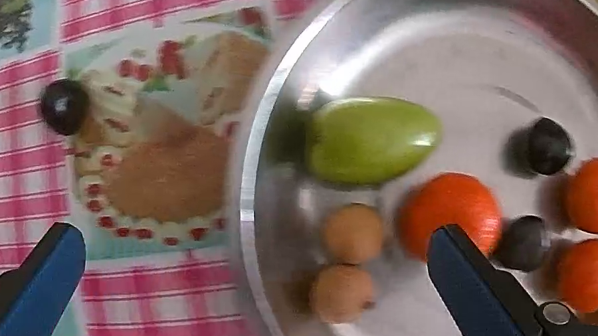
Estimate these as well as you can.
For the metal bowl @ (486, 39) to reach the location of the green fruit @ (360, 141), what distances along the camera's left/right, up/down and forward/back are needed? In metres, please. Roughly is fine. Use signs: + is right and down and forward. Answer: [-0.08, 0.05, -0.03]
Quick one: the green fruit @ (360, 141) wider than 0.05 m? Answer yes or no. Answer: No
